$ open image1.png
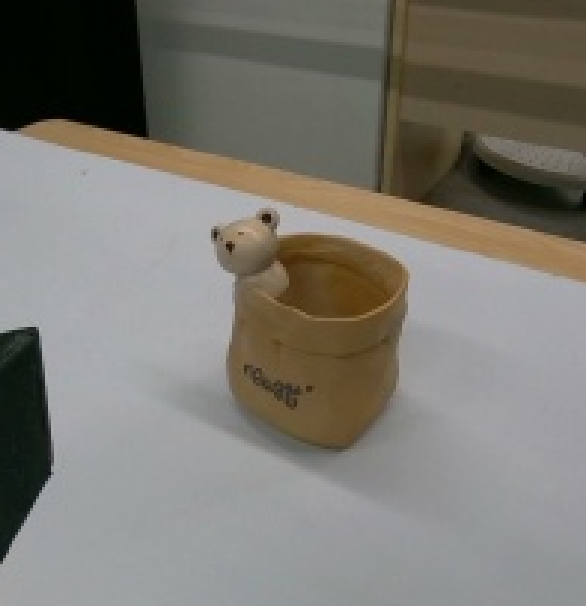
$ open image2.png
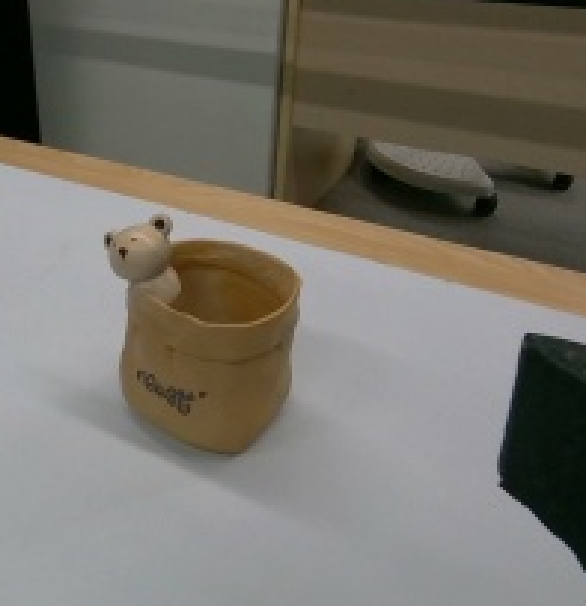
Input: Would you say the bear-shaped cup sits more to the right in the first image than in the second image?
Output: yes
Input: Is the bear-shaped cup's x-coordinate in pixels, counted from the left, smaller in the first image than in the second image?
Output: no
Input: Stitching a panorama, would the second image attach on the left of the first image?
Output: no
